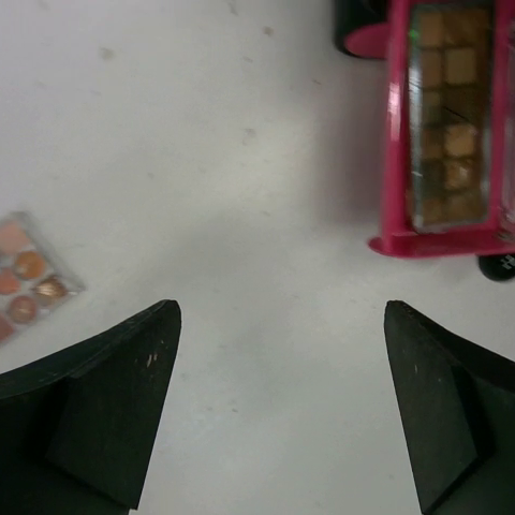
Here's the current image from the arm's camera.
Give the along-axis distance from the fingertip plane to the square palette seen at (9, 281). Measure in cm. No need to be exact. 8
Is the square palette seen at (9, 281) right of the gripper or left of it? left
